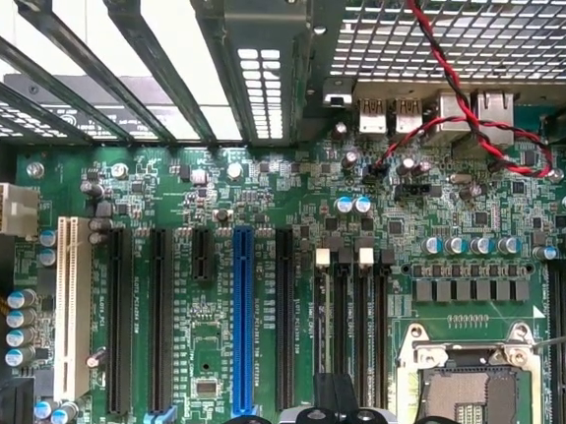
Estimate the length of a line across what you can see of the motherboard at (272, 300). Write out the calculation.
Physical span ≈ 27.4 cm
Edges: (13, 310), (548, 291)
Span in pixels = √((548 − 13)² + (310 − 291)²) = 535 px
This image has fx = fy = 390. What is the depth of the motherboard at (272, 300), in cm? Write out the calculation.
Depth = focal length × physical span / span in pixels = 390 × 27.4 / 535 = 20.0 cm
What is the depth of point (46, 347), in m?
0.192
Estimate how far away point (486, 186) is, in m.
0.206
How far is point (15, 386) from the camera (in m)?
0.181
